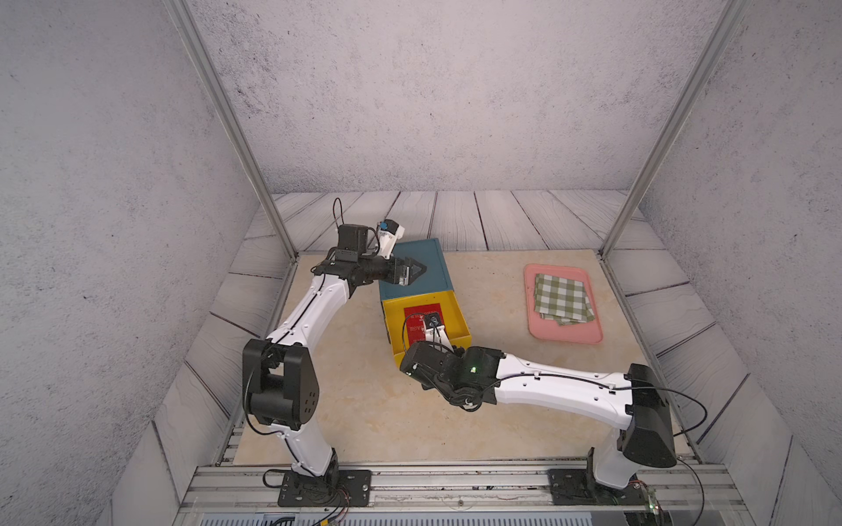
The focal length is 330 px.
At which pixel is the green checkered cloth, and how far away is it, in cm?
(562, 300), 107.5 cm
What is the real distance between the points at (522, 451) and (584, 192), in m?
0.807
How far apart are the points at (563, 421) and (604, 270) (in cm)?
59.6
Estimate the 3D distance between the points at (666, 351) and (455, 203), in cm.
77.5
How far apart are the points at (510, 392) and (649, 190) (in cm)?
89.8
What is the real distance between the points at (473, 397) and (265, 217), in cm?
94.7
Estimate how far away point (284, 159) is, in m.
0.990
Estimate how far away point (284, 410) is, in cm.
47.6
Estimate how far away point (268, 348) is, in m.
0.488
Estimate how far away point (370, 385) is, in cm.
91.3
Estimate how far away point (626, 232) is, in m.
1.160
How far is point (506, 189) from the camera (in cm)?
108.5
